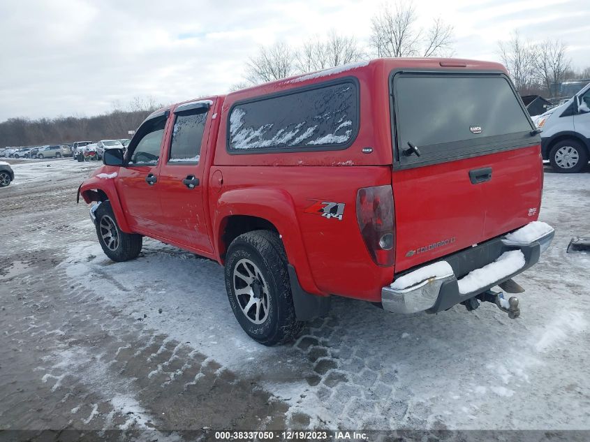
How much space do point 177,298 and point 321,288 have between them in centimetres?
218

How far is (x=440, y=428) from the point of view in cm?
234

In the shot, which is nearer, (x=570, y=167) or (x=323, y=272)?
(x=323, y=272)

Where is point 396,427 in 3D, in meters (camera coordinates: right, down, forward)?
(0.58, 1.17, 2.38)

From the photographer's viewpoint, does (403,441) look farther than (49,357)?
No

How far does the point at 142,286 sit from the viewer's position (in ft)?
15.9

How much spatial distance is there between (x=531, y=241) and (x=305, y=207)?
174cm

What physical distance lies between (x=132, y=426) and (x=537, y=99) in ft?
61.1

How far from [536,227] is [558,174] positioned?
24.7 feet

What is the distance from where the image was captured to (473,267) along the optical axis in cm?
292

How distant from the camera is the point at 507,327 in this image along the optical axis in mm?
3293

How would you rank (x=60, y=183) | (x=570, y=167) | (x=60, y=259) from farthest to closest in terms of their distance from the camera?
1. (x=60, y=183)
2. (x=570, y=167)
3. (x=60, y=259)

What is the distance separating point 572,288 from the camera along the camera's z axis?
387 cm

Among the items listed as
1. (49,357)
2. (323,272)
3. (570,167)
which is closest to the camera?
(323,272)

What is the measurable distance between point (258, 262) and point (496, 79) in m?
2.34

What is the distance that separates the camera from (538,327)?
3.24 meters

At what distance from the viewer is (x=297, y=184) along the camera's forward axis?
2.79m

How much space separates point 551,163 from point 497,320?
7931 millimetres

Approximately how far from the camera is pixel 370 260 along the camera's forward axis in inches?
96.7

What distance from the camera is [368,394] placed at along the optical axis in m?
2.66

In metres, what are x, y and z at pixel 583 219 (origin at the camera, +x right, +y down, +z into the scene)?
(4.07, -0.02, 5.89)

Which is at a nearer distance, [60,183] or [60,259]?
[60,259]

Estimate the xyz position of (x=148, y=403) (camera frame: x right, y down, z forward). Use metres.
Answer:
(-0.97, 1.21, 2.77)
